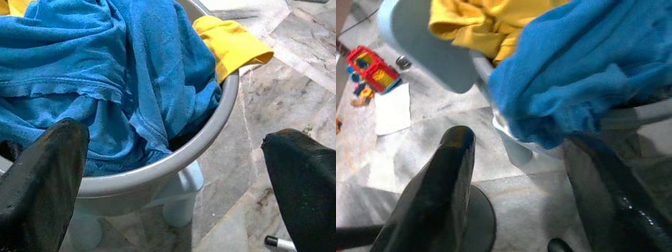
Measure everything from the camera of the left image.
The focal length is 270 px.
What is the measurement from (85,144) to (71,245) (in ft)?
2.477

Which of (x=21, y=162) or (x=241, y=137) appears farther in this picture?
(x=241, y=137)

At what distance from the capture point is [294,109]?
3.457ft

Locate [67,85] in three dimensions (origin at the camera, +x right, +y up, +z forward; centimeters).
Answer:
(-8.8, 3.5, 23.1)

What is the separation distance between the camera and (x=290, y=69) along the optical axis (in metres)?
1.154

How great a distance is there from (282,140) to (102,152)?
0.620ft

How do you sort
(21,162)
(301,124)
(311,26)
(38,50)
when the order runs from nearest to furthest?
1. (21,162)
2. (38,50)
3. (301,124)
4. (311,26)

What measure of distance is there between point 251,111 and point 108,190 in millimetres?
889

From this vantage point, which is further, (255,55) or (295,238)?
(255,55)

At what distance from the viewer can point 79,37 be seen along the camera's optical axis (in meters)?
0.224

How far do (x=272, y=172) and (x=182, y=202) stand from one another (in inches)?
23.91

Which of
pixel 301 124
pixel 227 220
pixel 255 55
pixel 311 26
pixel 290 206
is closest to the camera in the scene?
pixel 290 206

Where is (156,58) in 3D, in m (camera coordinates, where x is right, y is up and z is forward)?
(-0.012, 0.063, 0.251)

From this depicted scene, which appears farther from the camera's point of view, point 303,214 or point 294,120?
point 294,120

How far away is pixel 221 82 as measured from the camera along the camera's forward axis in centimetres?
31.1

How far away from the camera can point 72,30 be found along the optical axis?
0.731ft

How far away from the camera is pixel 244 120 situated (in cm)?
99.9

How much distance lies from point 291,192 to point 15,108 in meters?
0.238

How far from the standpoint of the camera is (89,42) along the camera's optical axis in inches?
8.80

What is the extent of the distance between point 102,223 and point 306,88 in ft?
3.055

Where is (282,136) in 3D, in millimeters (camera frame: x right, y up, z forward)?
(39, -4, 94)

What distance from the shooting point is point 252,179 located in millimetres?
893

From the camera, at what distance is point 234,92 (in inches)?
11.70
